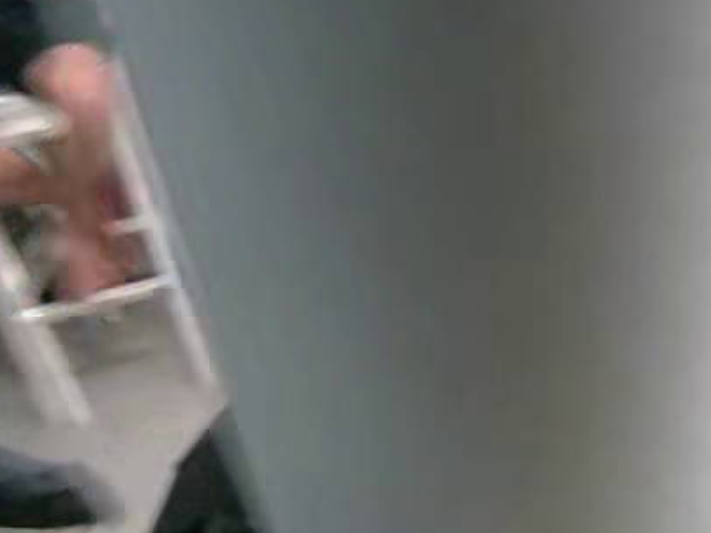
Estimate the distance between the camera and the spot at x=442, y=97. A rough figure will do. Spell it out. four centimetres
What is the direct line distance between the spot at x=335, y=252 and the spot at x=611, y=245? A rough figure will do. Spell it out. two centimetres
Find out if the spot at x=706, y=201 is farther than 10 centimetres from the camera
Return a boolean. false
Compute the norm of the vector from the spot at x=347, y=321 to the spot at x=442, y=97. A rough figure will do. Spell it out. two centimetres
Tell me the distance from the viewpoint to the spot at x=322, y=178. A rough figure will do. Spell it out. five centimetres
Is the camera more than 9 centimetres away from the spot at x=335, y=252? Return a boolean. false
